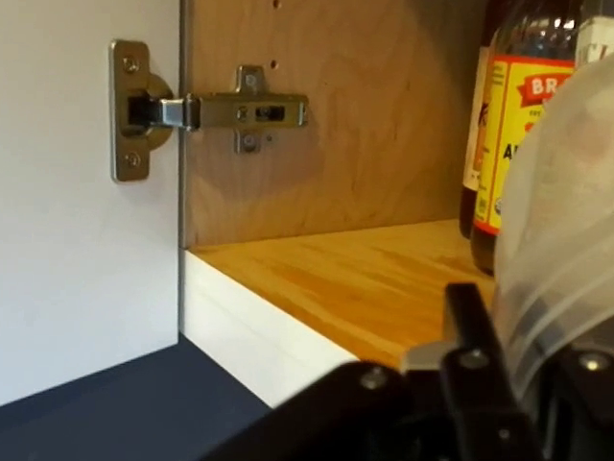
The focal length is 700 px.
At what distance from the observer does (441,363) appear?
0.127 m

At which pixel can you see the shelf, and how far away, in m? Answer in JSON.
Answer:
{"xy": [346, 290], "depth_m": 0.342}

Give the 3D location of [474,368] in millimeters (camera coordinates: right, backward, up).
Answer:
(30, -124, -25)

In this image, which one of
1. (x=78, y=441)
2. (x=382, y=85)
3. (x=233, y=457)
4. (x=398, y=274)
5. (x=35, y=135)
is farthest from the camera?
(x=382, y=85)

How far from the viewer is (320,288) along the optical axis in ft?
1.126

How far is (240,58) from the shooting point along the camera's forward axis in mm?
383

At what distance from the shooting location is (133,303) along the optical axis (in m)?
0.370

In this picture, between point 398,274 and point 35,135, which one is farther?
point 398,274

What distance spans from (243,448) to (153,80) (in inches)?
10.92

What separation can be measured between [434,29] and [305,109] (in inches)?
4.51

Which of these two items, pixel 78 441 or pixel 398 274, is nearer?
pixel 398 274

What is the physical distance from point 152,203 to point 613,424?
297mm

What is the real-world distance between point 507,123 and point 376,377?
26.1 centimetres

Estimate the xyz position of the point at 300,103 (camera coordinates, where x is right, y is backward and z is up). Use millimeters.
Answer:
(-3, -397, 71)

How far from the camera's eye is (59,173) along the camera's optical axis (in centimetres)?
32.5

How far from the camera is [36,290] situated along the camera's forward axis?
32.7cm

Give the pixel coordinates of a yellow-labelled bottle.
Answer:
(522, 122)

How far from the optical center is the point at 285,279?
13.91 inches

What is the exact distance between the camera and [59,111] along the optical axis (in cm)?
32.0
